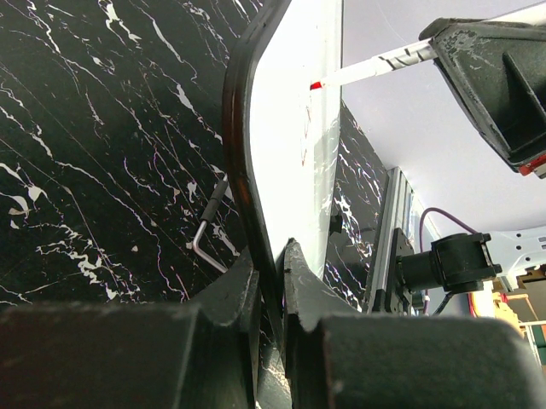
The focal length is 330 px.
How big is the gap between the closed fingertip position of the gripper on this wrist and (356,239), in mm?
394

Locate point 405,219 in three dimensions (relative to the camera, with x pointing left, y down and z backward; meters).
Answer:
(-0.282, 0.025, -0.713)

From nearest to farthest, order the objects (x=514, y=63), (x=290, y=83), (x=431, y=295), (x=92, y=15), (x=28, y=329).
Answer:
1. (x=28, y=329)
2. (x=290, y=83)
3. (x=514, y=63)
4. (x=92, y=15)
5. (x=431, y=295)

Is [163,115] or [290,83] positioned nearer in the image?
[290,83]

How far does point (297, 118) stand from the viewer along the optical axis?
0.157m

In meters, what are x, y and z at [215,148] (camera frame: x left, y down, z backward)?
(0.062, -0.062, -0.349)

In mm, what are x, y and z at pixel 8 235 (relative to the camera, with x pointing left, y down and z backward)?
(156, 16, -193)

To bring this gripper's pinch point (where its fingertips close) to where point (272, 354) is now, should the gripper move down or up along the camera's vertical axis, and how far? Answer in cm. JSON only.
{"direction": "down", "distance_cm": 12.1}

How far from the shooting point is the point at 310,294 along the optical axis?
0.292 ft

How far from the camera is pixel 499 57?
6.42 inches

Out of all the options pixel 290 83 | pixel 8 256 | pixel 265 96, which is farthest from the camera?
pixel 8 256

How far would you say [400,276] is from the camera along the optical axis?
56.5 centimetres

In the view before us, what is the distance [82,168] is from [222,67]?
0.232 m

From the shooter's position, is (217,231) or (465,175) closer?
(217,231)

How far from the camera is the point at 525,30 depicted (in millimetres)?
156

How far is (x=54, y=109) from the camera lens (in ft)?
0.775

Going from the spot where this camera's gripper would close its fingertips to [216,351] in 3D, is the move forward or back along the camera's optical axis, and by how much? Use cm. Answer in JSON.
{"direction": "back", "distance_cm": 10.2}

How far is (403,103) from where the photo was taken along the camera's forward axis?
0.707m

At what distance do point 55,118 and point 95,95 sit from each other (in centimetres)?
4.2

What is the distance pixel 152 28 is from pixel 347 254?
37.3cm

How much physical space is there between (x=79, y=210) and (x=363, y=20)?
0.620 meters

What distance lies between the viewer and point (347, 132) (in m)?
0.639

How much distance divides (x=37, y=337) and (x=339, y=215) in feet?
1.584

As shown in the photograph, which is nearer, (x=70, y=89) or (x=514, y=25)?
(x=514, y=25)

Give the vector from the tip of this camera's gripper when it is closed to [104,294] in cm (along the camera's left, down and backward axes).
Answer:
(11.2, 3.9, -7.3)

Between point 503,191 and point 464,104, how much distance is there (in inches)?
28.38

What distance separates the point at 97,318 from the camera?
1.33 inches
